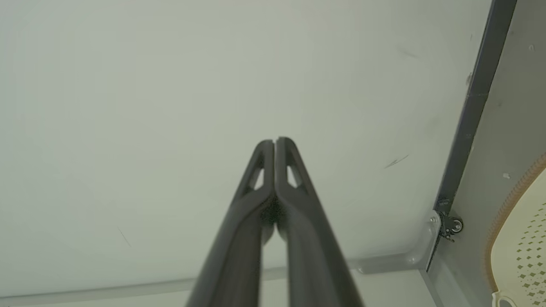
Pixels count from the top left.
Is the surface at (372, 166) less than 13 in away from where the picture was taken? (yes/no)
no
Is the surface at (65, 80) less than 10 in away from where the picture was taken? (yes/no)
no
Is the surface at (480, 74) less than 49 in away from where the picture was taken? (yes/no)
yes
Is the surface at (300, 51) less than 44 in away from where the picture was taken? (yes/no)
yes
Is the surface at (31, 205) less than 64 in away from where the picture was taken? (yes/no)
yes
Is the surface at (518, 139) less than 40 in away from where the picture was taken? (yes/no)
yes
